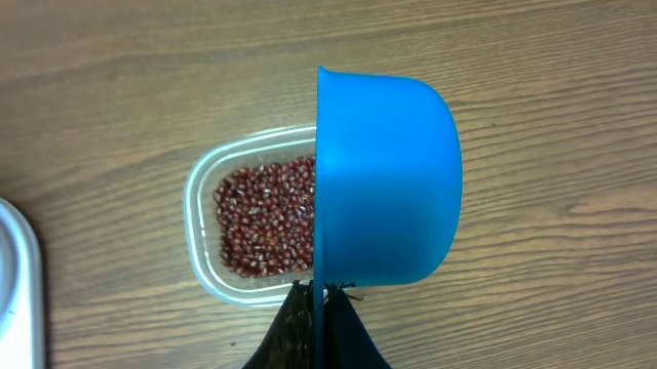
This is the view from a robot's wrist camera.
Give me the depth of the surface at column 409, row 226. 9.9 cm
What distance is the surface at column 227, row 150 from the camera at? 23.2 cm
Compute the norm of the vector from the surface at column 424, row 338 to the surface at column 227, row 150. 22.8 cm
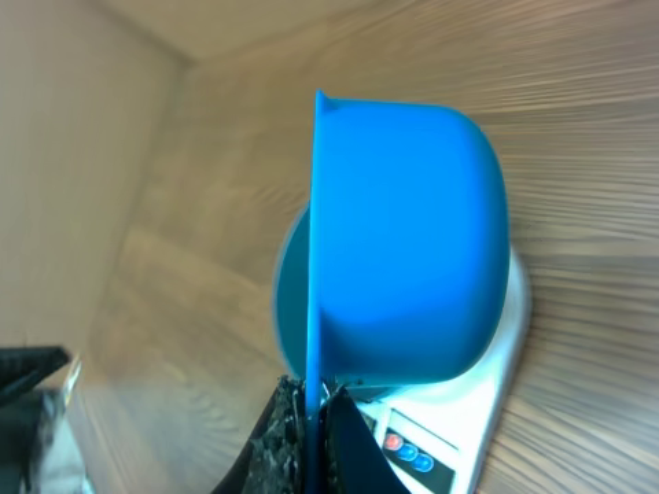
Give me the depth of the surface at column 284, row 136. 60.6 cm
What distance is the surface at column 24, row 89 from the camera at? 75.8 cm
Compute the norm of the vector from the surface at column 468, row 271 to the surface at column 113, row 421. 80.5 cm
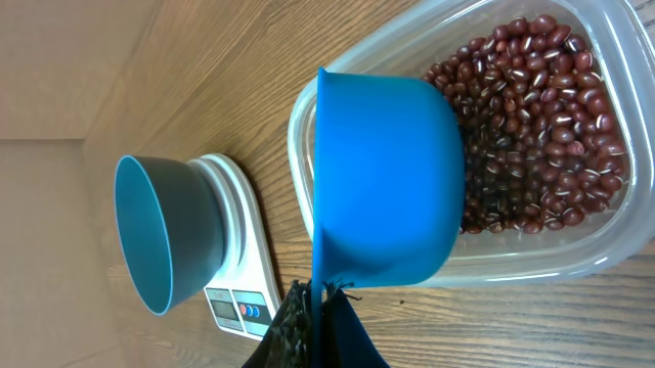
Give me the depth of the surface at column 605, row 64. 10.1 cm
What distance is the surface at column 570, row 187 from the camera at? 13.1 cm
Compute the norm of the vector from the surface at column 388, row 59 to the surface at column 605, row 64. 7.9 cm
